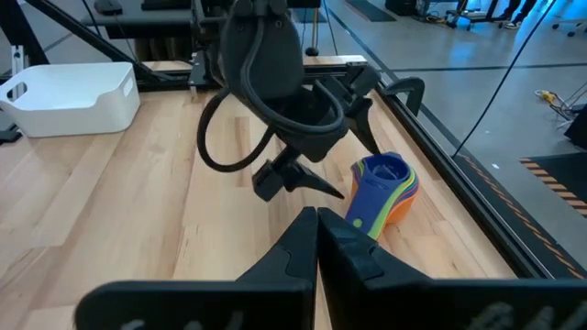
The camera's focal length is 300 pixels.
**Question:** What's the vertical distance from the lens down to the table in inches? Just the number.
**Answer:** 12.1

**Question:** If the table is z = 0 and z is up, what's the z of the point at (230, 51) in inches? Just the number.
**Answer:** 9.2

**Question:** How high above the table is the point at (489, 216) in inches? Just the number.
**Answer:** 0.7

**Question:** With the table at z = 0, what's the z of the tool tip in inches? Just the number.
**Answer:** 8.8

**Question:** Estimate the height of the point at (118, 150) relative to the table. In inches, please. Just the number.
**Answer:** 0.0

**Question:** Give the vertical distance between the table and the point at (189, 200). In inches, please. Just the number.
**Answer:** 0.0

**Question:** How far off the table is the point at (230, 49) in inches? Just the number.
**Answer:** 9.3

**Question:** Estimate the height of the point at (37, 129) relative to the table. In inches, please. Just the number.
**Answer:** 0.7

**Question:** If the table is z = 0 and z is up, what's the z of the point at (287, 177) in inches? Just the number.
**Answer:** 3.5

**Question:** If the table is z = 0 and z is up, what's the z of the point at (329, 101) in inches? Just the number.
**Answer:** 7.3

